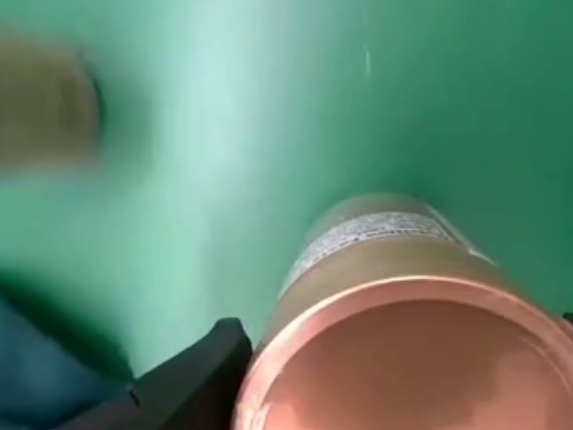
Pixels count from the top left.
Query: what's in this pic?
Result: A close-up of a copper-ended cylindrical container by a black gripper part on a green surface, with blurry tan and blue objects at the left edge.
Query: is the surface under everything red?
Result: No, it's green.
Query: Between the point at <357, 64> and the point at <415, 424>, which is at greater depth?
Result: The point at <357, 64>.
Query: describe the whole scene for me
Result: A big round container with a copper-coloured end fills the lower right, next to a black gripper part, over a shiny green surface. A blurry tan object sits at the upper left and a dark blue one is cut off at the lower left.
